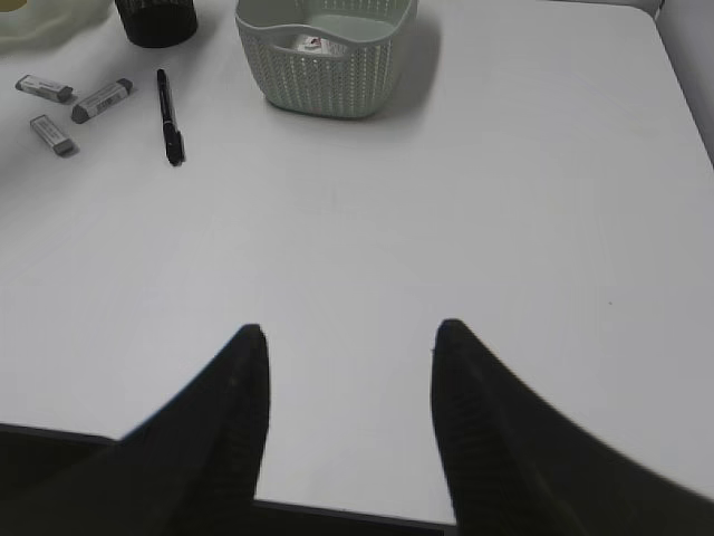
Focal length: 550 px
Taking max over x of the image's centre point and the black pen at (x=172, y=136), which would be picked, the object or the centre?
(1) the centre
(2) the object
1

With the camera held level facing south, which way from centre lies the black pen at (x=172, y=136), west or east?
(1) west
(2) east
2

